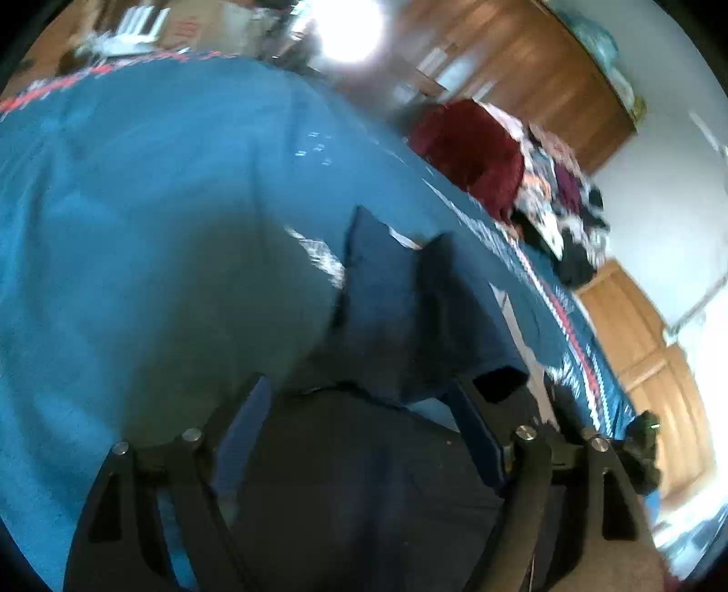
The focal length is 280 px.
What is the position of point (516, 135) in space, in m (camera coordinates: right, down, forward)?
(1.015, -1.111, 1.384)

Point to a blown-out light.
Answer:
(347, 27)

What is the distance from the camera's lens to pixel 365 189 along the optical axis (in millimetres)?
369

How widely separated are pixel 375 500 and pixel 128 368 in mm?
137

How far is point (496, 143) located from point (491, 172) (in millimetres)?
181

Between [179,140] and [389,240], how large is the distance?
243mm

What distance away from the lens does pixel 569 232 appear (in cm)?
137.0

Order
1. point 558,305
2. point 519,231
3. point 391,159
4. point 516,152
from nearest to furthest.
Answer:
point 391,159 < point 558,305 < point 516,152 < point 519,231

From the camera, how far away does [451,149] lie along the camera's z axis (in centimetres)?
131.4

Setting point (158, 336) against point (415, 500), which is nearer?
point (158, 336)

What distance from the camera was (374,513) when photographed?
0.392 feet

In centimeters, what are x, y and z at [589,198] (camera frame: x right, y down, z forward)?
(172.8, -80.6, 147.9)

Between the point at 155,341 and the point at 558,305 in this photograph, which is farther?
the point at 558,305

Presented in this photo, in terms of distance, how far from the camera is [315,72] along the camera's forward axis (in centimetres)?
158.6

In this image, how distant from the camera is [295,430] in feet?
0.426

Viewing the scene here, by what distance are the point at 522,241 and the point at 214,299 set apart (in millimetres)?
1791

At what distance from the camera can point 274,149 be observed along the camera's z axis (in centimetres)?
26.3

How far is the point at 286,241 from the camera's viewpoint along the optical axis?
0.197 metres
